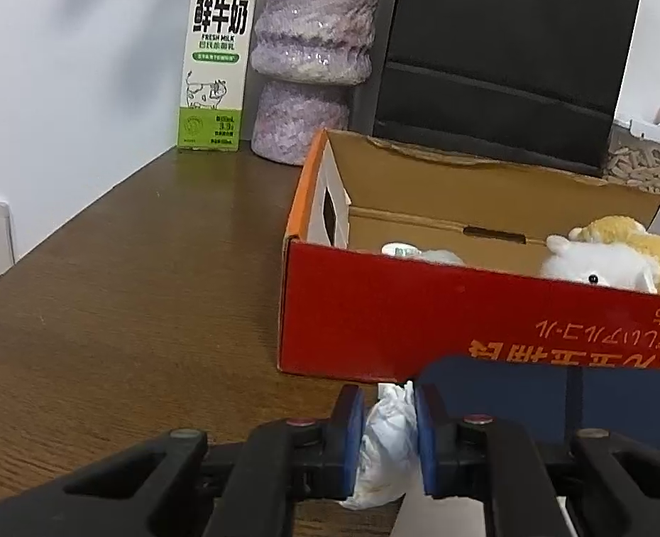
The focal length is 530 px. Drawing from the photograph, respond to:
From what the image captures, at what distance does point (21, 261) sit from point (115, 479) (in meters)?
0.30

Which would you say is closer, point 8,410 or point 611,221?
point 8,410

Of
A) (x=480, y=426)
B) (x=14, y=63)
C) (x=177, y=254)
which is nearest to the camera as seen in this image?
(x=480, y=426)

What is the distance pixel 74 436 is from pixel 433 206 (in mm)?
343

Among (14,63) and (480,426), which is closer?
(480,426)

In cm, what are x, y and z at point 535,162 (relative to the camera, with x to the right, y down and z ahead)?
(22.3, -11.7, 54.2)

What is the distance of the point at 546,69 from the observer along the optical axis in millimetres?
501

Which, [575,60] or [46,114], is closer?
[575,60]

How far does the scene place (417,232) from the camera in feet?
1.45

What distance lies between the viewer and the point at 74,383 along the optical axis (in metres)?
0.23

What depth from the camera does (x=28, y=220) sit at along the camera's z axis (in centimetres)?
78.5

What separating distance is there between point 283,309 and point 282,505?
0.556ft

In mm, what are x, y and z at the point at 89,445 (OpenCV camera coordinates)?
(-103, 73, 199)

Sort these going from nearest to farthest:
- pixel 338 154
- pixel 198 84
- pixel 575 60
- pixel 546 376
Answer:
pixel 546 376 → pixel 338 154 → pixel 575 60 → pixel 198 84

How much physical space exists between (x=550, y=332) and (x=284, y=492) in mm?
195

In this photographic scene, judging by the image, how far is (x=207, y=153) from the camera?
59.0 centimetres

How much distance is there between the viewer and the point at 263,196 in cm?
48.5

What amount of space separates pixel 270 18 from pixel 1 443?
0.47 meters

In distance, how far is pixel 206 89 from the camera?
565 millimetres

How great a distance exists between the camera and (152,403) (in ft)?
0.75

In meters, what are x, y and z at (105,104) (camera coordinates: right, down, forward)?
(-0.326, -0.230, 0.687)

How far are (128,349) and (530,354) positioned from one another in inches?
8.01

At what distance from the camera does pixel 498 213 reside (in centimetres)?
45.0
